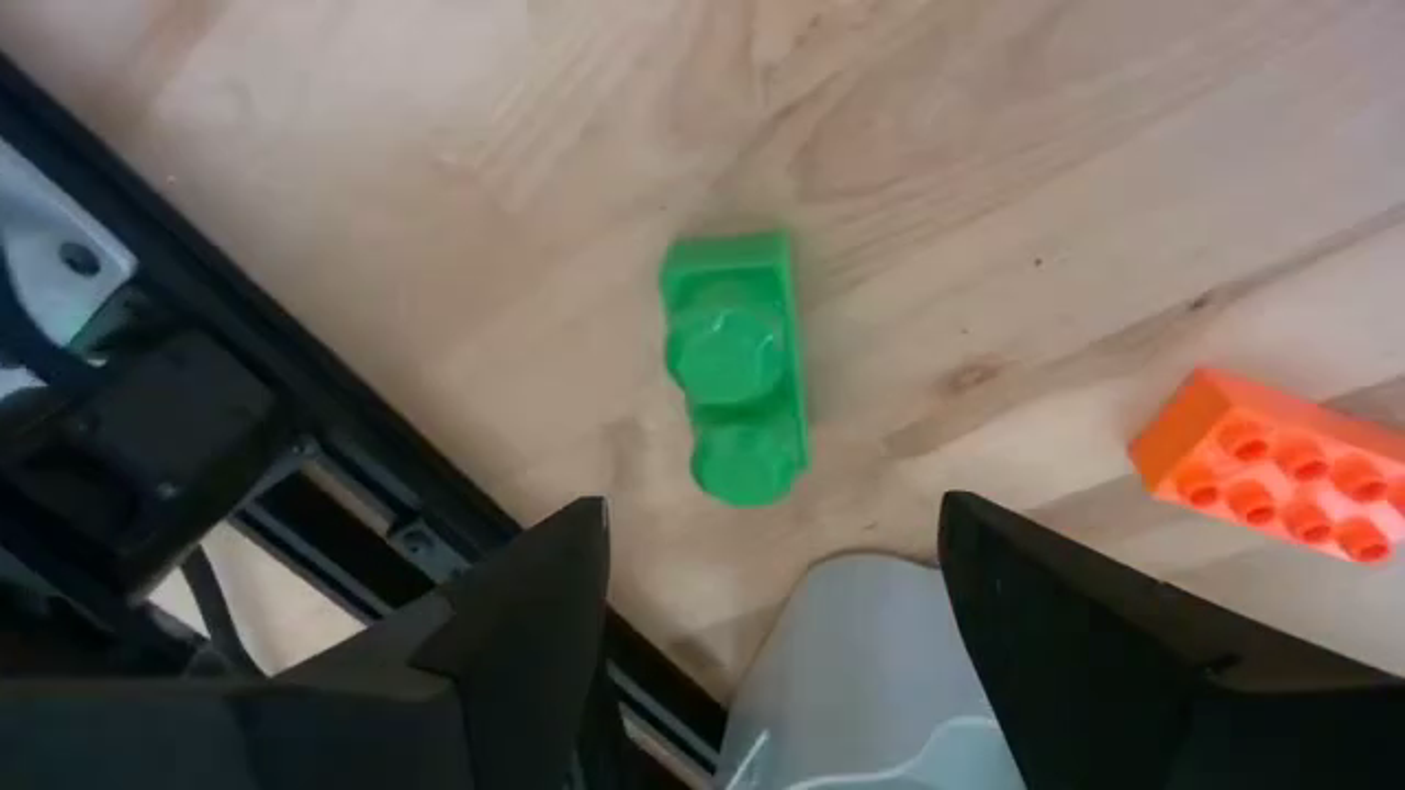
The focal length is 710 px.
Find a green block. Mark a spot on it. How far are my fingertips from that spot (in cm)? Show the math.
Where the fingertips would meet: at (774, 526), depth: about 11.0 cm
Green block: at (736, 367), depth: about 15.9 cm
Ahead = object depth - fingertip depth = 15.9 - 11.0 = 4.9 cm
Right of the fingertips: about -0.4 cm
Down from the fingertips: about -2.7 cm
Straight-line distance = sqrt(ahead^2 + right^2 + down^2) = sqrt(4.9^2 + (-0.4)^2 + (-2.7)^2) = 5.6 cm
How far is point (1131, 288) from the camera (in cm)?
17.7
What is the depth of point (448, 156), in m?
0.18
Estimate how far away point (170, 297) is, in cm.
18.0
